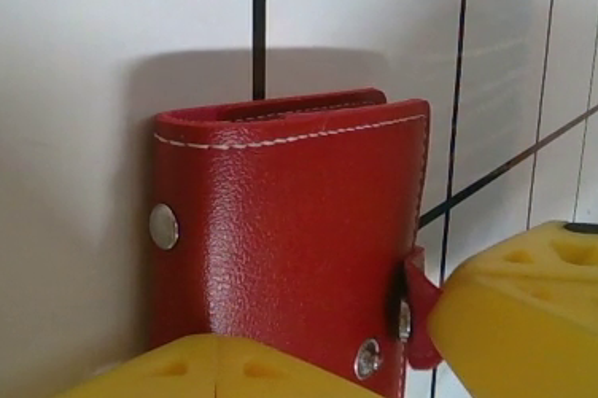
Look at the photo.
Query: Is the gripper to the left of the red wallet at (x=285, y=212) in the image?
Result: yes
